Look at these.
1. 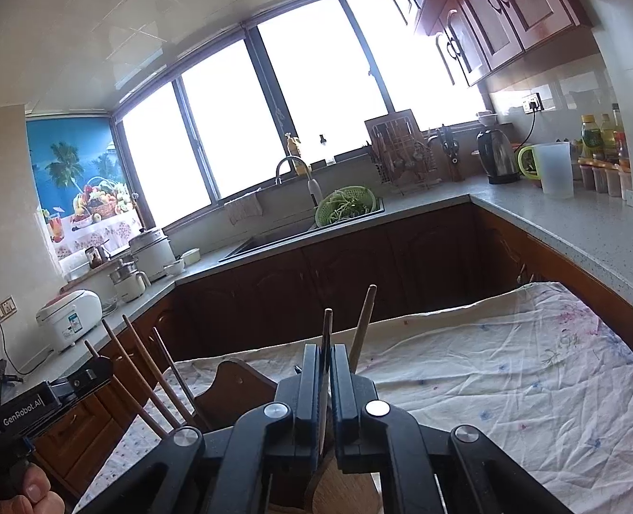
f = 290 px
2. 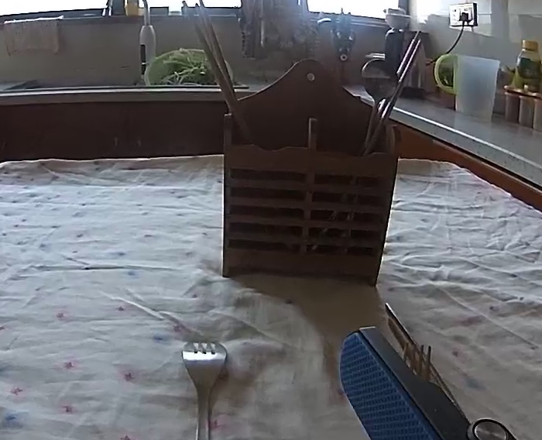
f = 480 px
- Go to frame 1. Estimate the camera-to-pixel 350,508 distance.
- Close to 14 cm.
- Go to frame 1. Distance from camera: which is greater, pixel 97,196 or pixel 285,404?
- Pixel 97,196 is further away.
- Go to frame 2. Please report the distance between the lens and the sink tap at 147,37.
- 164 cm or so.
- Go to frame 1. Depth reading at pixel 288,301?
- Somewhere near 130 cm.
